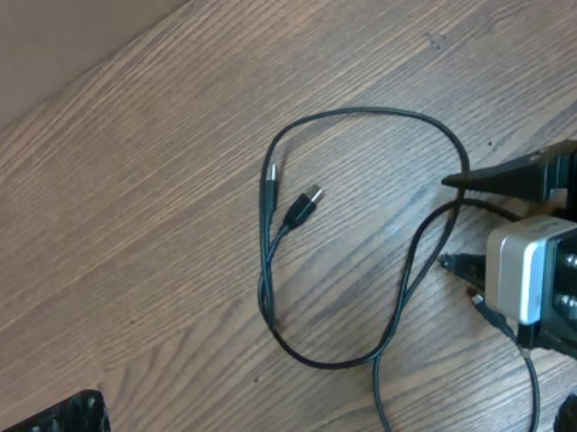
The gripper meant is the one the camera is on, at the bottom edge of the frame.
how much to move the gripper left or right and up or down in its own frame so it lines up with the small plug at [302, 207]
left 2.8 cm; down 5.8 cm
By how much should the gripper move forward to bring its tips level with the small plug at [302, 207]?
28.4 cm
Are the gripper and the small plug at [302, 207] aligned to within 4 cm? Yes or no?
no
